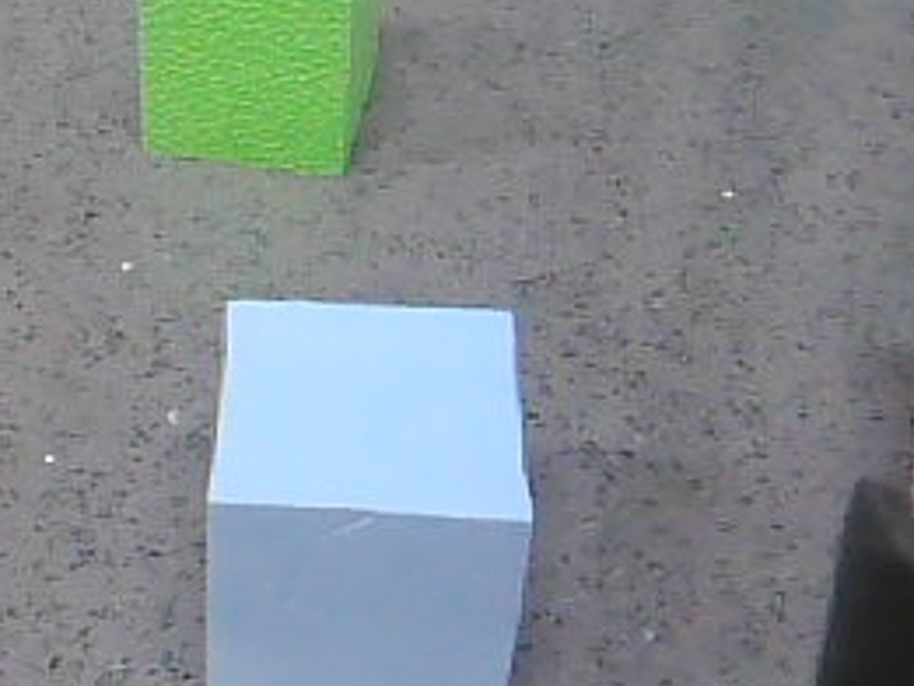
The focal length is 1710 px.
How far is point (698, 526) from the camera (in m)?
0.391
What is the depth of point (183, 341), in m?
0.440
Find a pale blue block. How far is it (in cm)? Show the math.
Pixel: (365, 491)
Edges: (210, 503), (531, 521)
Span in the image = √((531 - 210)² + (521 - 503)²) = 322 px
Actual span ≈ 5.8 cm
Depth = focal length · actual span / span in the image = 1710 · 5.8 / 322 = 30.8 cm
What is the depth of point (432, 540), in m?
0.314
